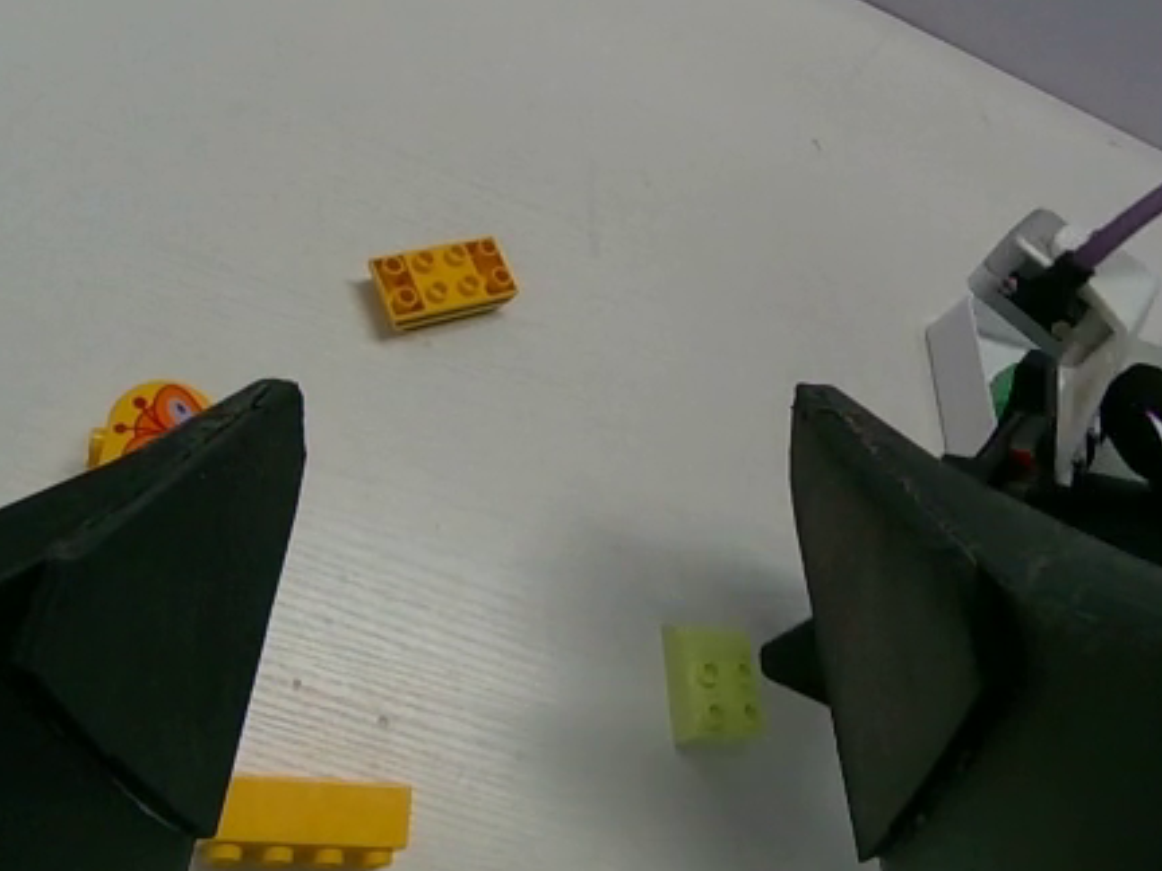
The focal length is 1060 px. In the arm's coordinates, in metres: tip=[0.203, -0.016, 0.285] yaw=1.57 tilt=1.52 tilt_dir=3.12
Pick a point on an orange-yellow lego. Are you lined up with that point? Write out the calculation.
Orange-yellow lego: at (281, 821)
Spot straight below the gripper: (215, 779)
Gap right in the image ≈ 0.018 m
Gap up in the image ≈ -0.015 m
Image right, in the arm's axes = (cos(yaw), sin(yaw)) = (cos(1.57), sin(1.57)) = (0.001, 1.000)
Image up, in the arm's axes = (-sin(yaw), cos(yaw)) = (-1.000, 0.001)
Move = gap right × image right + gap up × image up = 0.018 × (0.001, 1.000) + (-0.015) × (-1.000, 0.001) = (0.015, 0.018) m
Target = tip + move = (0.203, -0.016) + (0.015, 0.018) = (0.218, 0.002) m
Distance to move = √(0.015² + 0.018²) = 0.023 m
Lined up (within 0.02 m)? 0.023 ≥ 0.02, so no
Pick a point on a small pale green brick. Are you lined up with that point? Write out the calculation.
Small pale green brick: at (711, 665)
Spot straight below the gripper: (215, 779)
Gap right in the image ≈ 0.183 m
Gap up in the image ≈ 0.057 m
Image right, in the arm's axes = (cos(yaw), sin(yaw)) = (cos(1.57), sin(1.57)) = (0.001, 1.000)
Image up, in the arm's axes = (-sin(yaw), cos(yaw)) = (-1.000, 0.001)
Move = gap right × image right + gap up × image up = 0.183 × (0.001, 1.000) + 0.057 × (-1.000, 0.001) = (-0.057, 0.183) m
Target = tip + move = (0.203, -0.016) + (-0.057, 0.183) = (0.146, 0.167) m
Distance to move = √((-0.057)² + 0.183²) = 0.192 m
Lined up (within 0.02 m)? 0.192 ≥ 0.02, so no
